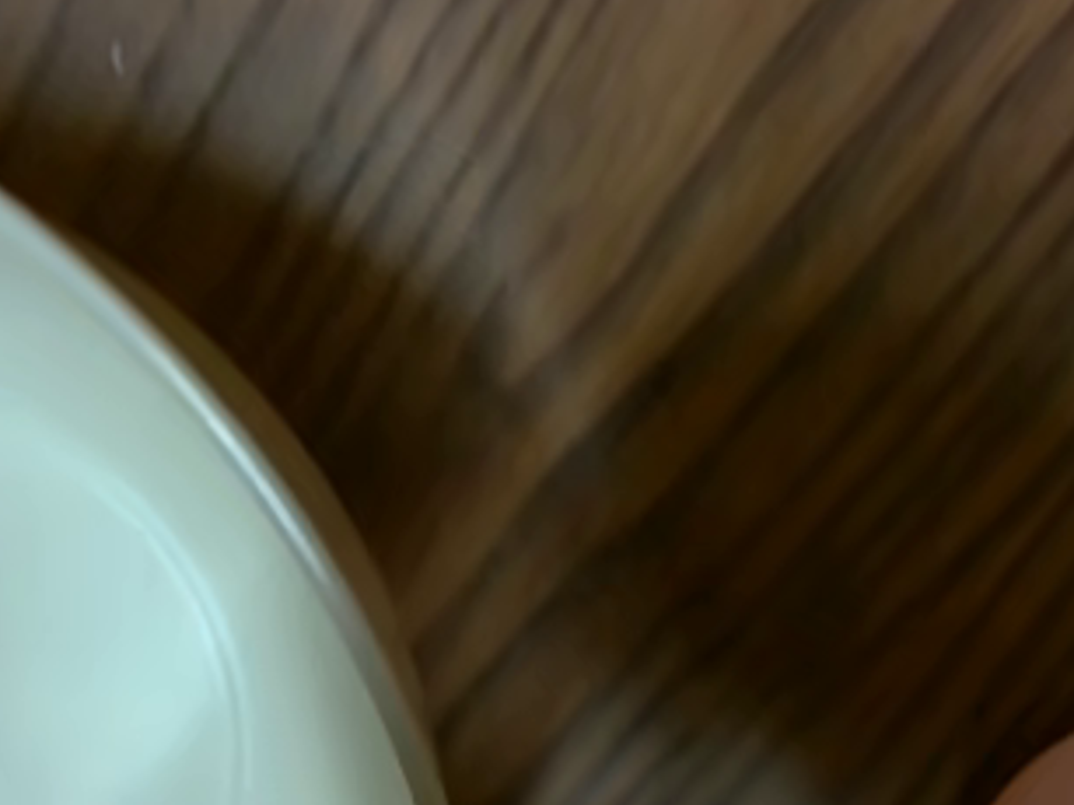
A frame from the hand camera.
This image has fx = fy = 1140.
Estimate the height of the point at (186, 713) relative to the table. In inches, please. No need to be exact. About 0 in.
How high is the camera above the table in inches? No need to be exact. About 6 in.
